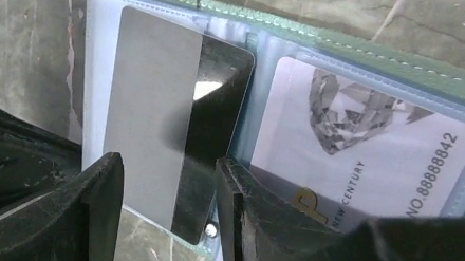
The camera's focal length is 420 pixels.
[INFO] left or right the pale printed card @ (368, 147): right
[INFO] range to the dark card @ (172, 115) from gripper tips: 1.9 centimetres
